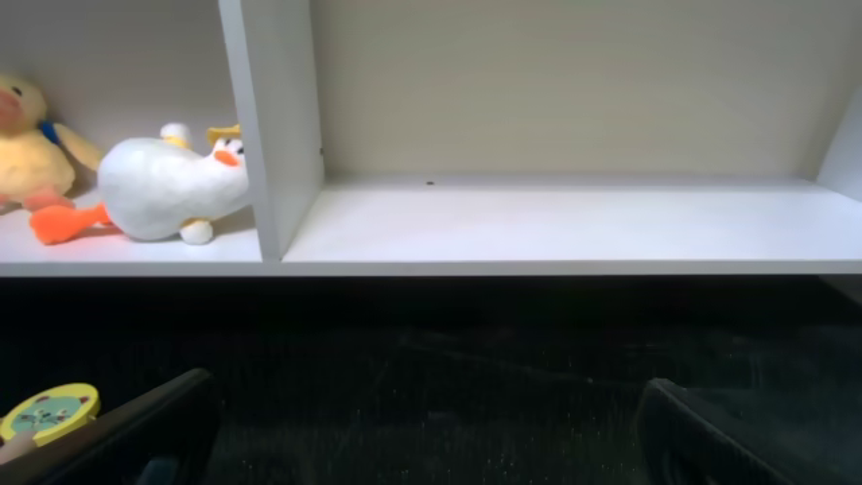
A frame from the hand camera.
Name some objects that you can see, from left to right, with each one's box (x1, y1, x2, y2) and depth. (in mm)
yellow duck plush toy: [0, 75, 102, 210], 378 mm
yellow round toy: [0, 384, 100, 446], 280 mm
white duck plush toy: [30, 124, 248, 245], 312 mm

